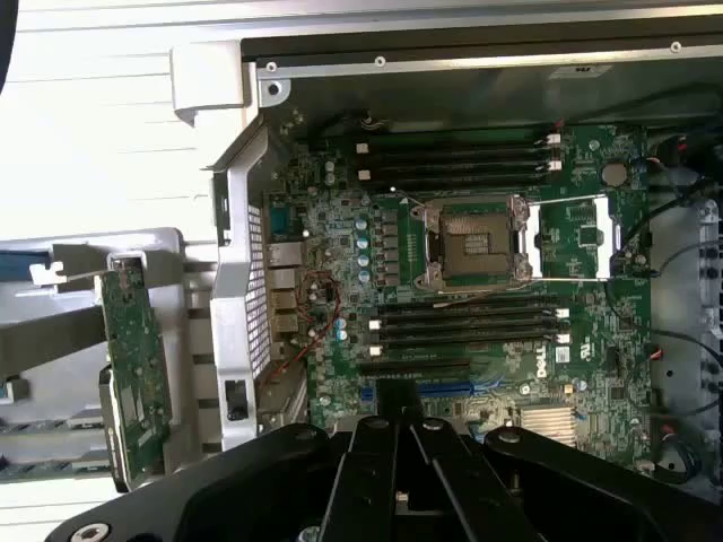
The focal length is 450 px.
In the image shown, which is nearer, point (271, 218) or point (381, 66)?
point (381, 66)

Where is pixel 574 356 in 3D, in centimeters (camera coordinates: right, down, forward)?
(17.4, 6.5, 36.1)

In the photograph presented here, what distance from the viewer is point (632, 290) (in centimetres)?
35.8

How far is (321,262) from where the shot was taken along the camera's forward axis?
356 mm

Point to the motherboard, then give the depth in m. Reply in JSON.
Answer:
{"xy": [487, 281], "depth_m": 0.356}

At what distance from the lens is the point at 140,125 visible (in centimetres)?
37.2

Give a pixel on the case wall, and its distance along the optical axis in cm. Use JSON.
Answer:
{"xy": [233, 281], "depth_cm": 21.4}

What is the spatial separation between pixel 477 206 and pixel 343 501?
0.308 meters

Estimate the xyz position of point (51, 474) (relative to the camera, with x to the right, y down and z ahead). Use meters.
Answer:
(-0.258, 0.166, 0.367)

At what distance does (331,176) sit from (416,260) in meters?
0.094

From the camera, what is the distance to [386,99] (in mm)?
270

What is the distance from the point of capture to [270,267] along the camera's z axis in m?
0.330

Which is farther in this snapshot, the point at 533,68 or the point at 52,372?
the point at 52,372

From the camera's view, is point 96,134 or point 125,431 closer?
point 125,431

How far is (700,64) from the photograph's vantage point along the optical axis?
22.4 cm

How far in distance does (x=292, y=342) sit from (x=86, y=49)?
299mm

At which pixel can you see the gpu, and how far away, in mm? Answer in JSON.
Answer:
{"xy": [136, 361], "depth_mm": 321}

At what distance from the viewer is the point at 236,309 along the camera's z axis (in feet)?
0.681

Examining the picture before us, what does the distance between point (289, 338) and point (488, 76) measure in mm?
230

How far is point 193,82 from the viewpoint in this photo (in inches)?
7.96
